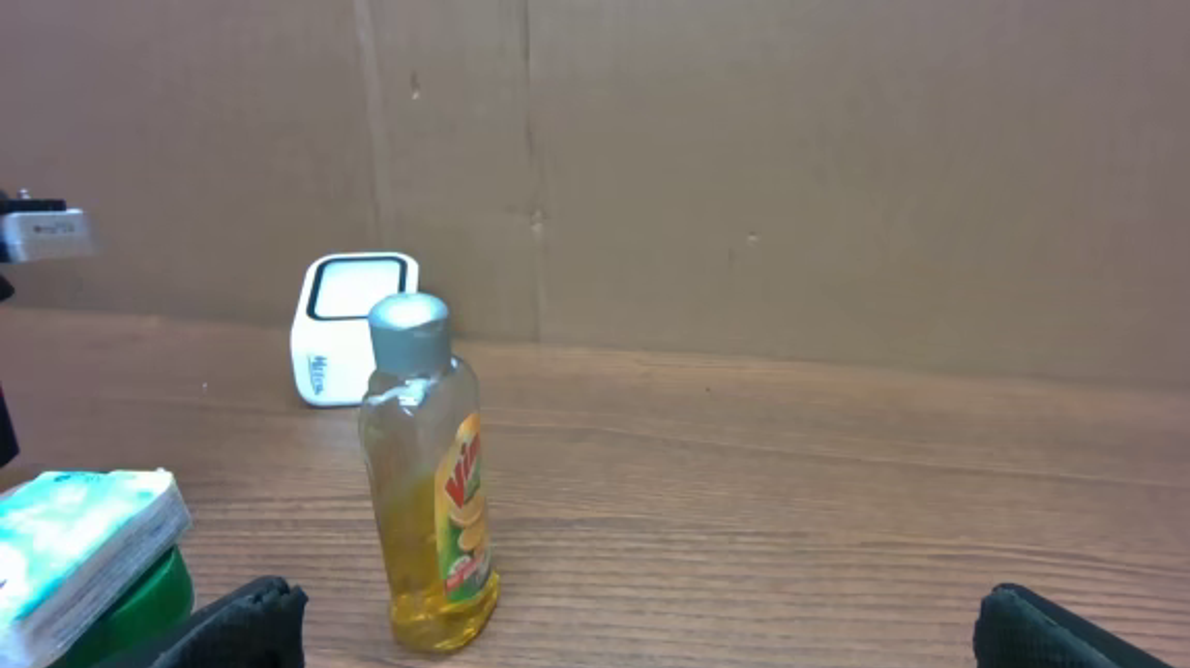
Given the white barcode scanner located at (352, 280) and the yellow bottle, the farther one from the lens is the white barcode scanner.
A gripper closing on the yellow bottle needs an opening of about 4.5 cm.
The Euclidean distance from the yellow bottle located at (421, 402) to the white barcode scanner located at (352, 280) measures 32.7 cm.
